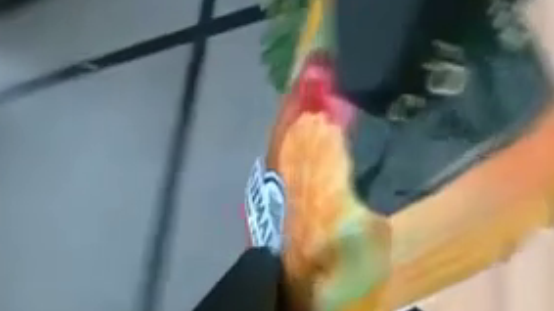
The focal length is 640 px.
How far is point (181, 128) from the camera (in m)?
2.00
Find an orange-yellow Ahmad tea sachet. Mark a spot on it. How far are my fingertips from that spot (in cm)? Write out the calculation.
Where the fingertips would meet: pixel (292, 280), depth ~ 11.0 cm
Orange-yellow Ahmad tea sachet: pixel (396, 200), depth ~ 8.4 cm
Forward = object depth - fingertip depth = 8.4 - 11.0 = -2.6 cm
Right of the fingertips ~ 1.1 cm
Down from the fingertips ~ -1.5 cm
Straight-line distance = sqrt(forward**2 + right**2 + down**2) = sqrt((-2.6)**2 + 1.1**2 + (-1.5)**2) = 3.2 cm
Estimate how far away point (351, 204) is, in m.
0.09
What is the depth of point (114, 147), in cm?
216.8
